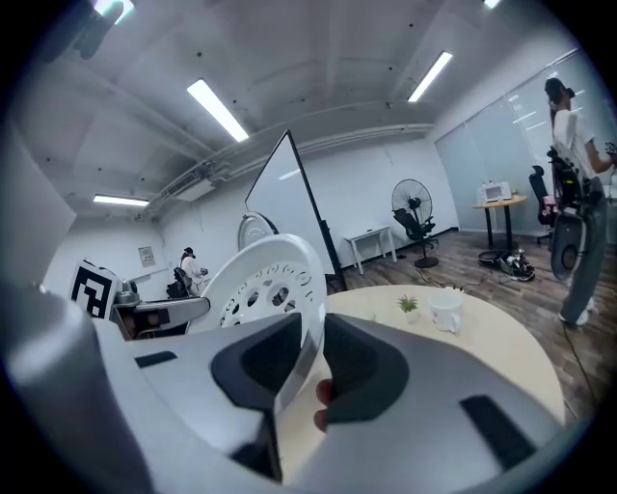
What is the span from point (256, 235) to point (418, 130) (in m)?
4.394

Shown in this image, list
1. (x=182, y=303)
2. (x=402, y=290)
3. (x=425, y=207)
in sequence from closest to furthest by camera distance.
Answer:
(x=182, y=303) → (x=402, y=290) → (x=425, y=207)

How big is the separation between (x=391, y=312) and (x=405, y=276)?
6.363 feet

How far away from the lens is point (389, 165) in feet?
9.881

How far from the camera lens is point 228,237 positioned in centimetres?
327.5

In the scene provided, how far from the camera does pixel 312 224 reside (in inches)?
31.90

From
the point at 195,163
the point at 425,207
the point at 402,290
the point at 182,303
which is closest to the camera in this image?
the point at 182,303

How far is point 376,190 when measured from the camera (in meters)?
3.080

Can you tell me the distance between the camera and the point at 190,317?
0.490ft

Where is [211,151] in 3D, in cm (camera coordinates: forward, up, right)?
(243.5, 197.5, -219.2)

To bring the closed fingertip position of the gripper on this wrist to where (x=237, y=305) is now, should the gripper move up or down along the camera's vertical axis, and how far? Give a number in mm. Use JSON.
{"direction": "down", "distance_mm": 43}

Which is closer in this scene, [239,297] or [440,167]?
[239,297]

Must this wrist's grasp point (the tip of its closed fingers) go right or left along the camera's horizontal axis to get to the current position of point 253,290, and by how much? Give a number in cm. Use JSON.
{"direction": "left", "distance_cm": 8.7}

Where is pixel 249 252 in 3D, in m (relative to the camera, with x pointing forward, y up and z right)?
(0.219, -0.013, -0.102)

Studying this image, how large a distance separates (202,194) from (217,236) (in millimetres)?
1129

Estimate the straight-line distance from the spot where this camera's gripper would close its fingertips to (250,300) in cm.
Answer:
14.0

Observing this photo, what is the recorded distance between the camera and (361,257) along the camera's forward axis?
324.6 cm

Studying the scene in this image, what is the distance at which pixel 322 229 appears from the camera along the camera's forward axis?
0.765 m

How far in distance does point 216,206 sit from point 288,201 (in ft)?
10.958

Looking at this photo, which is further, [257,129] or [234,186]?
[234,186]

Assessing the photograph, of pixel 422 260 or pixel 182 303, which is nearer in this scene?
pixel 182 303

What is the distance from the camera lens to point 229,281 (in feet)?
0.715

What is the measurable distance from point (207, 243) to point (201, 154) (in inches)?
85.02

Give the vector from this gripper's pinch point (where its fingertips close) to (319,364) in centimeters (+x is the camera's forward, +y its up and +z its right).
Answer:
(24.2, -29.4, 2.4)

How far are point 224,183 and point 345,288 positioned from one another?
12.639 feet

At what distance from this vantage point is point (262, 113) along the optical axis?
7.351 ft

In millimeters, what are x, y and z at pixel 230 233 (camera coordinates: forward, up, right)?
(3267, 242, -2022)
